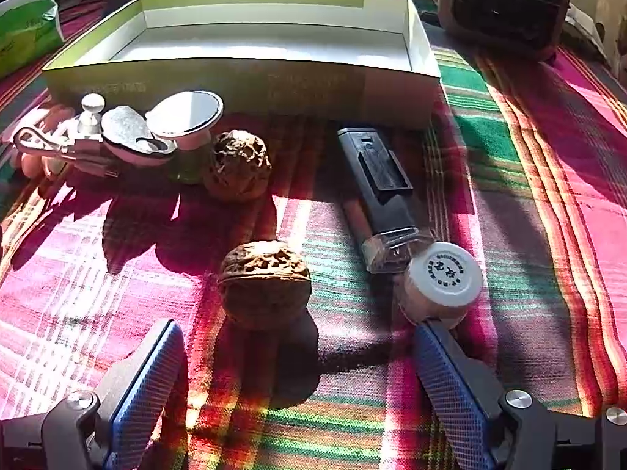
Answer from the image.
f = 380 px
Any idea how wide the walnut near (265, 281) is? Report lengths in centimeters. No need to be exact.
3
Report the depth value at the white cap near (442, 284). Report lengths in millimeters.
115
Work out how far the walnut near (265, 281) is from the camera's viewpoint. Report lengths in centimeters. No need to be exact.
11
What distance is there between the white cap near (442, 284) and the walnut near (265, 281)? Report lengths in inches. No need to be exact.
2
